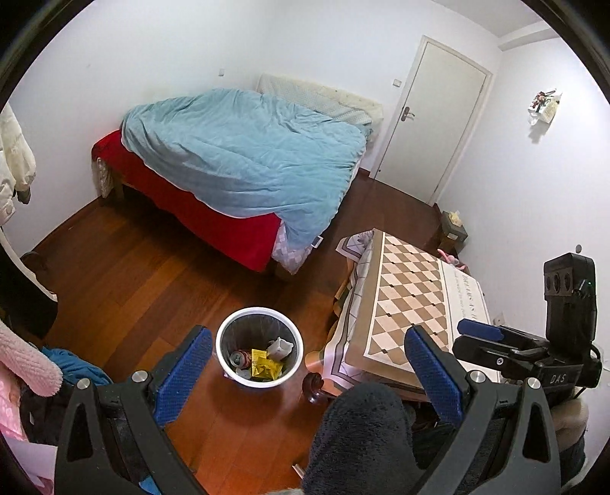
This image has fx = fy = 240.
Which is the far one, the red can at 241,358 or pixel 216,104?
pixel 216,104
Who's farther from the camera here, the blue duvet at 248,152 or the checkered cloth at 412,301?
blue duvet
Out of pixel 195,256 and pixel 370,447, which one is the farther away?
pixel 195,256
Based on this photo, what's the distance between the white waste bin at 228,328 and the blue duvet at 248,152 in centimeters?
67.1
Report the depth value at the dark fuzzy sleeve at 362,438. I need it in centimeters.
29.7
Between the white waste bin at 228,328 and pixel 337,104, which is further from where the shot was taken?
pixel 337,104
